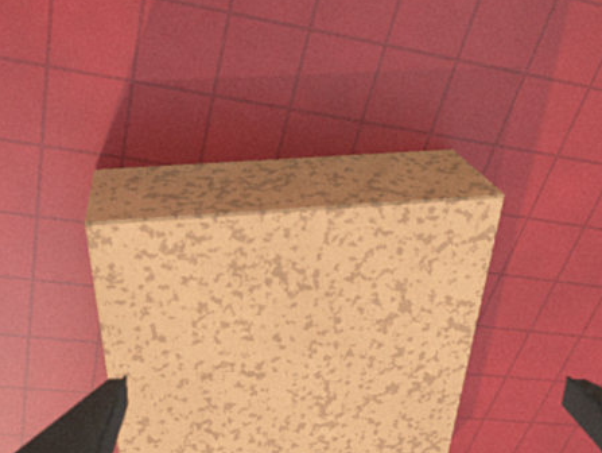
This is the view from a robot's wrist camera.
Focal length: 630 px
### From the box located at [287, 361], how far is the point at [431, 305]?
5.0 cm

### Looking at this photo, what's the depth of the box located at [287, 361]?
20.5 cm

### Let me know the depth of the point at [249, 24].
19.1 cm

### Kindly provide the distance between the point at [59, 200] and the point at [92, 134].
2.6 cm

